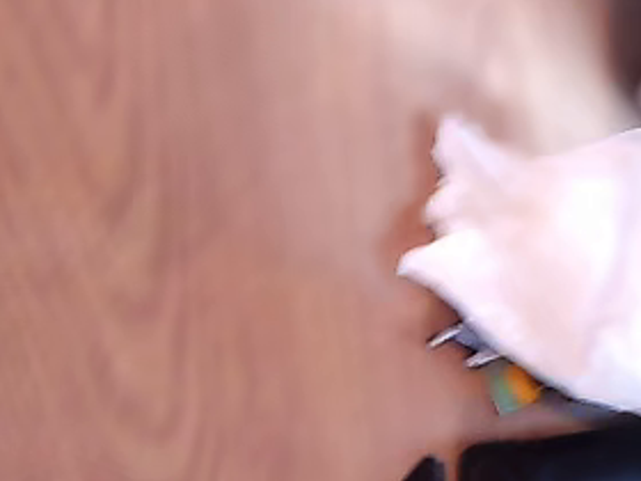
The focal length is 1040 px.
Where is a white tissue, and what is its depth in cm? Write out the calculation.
Position in the image: (580, 259)
Opposite edges: (563, 391), (571, 153)
Size in pixels = √((571 - 563)² + (391 - 153)²) = 238 px
True size ≈ 8.7 cm
Distance = focal length × true size / size in pixels = 1040 × 8.7 / 238 = 38.0 cm
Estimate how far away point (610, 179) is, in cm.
37.5
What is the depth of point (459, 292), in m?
0.37
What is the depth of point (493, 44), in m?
0.40
